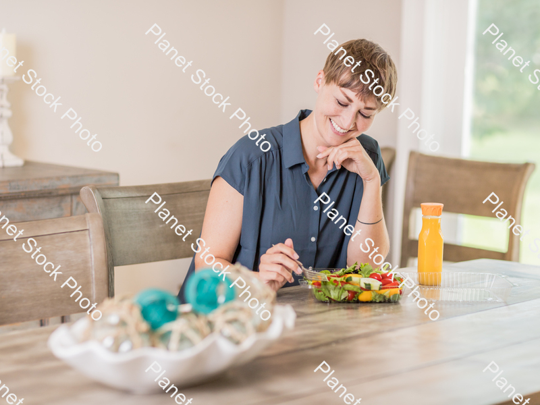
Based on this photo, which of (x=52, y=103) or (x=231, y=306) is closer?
(x=231, y=306)

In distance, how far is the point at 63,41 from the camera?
2.48 m

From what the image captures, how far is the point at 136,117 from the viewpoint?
9.03 feet

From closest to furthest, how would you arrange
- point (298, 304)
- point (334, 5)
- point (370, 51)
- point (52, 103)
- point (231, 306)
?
point (231, 306) < point (298, 304) < point (370, 51) < point (52, 103) < point (334, 5)

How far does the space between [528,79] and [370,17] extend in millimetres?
773

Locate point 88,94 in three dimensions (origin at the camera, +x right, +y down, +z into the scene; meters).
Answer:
(-0.75, -0.45, 2.58)

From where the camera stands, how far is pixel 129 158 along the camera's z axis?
108 inches

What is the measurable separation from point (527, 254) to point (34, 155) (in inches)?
78.6

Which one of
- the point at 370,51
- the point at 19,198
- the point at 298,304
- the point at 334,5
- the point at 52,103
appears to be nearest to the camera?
the point at 298,304

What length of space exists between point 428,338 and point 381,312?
6.0 inches

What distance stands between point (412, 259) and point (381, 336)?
1.67m

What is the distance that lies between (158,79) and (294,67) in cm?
76

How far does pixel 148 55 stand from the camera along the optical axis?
9.02 ft

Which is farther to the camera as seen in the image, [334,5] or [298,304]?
[334,5]

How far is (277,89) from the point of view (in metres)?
3.27

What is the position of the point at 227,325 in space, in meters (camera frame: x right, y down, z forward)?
(-0.05, 0.14, 0.71)

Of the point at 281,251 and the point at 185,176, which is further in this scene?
the point at 185,176

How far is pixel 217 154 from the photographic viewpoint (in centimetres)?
306

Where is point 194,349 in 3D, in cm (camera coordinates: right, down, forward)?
(-8, 16, 68)

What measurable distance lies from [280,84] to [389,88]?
1.87 metres

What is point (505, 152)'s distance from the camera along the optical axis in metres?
2.52

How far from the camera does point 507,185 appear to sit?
2027mm

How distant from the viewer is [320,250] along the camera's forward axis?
1.58 metres
